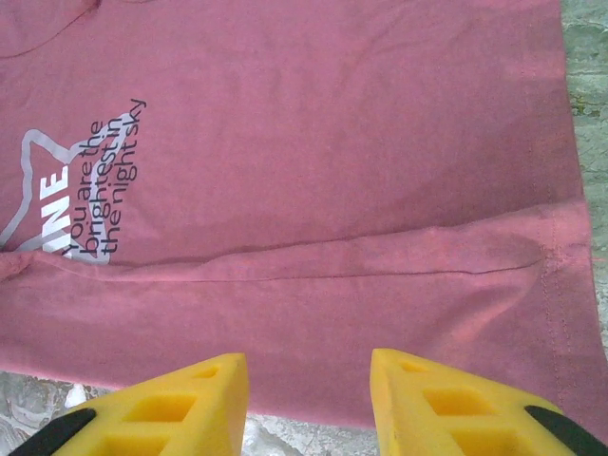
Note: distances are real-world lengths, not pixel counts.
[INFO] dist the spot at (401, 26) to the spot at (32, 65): 37.9 centimetres
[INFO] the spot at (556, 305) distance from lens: 18.1 centimetres
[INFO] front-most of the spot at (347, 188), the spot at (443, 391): The spot at (443, 391)
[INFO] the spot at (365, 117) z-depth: 24.1 centimetres
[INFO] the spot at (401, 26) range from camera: 24.8 centimetres
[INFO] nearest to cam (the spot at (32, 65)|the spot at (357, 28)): The spot at (357, 28)
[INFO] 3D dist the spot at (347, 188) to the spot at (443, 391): 17.2 centimetres
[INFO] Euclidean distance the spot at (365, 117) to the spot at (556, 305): 15.1 centimetres
